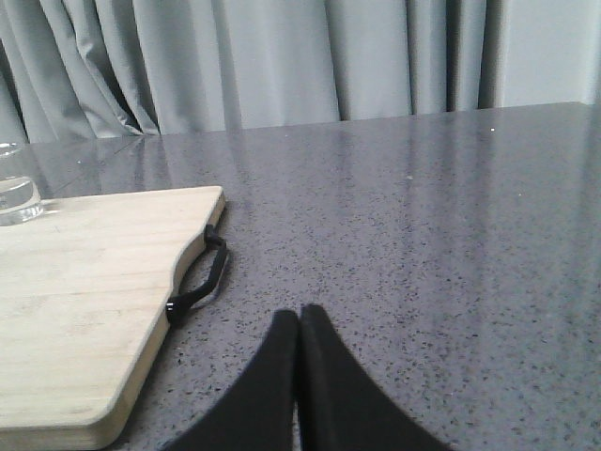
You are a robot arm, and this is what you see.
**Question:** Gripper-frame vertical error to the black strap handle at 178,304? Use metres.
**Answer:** down: 0.072 m

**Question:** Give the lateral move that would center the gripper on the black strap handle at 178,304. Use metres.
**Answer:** left: 0.072 m

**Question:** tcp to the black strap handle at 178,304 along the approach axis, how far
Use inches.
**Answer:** 5.4 in

